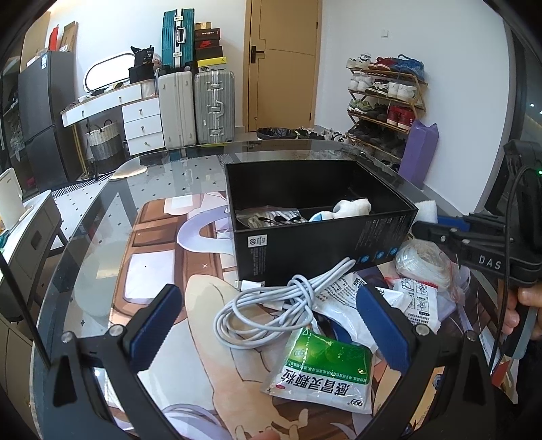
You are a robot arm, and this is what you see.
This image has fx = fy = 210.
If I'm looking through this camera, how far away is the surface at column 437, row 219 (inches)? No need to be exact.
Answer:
About 7 inches from the camera.
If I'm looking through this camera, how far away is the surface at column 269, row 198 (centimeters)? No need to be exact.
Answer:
That's 26 centimeters.
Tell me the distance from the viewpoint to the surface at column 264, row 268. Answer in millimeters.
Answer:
Maybe 161 millimeters.
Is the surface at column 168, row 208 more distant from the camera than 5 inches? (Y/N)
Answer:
Y
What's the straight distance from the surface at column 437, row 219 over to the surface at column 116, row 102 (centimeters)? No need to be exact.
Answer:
Estimated: 203 centimeters.
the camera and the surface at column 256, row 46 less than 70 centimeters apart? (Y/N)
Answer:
N
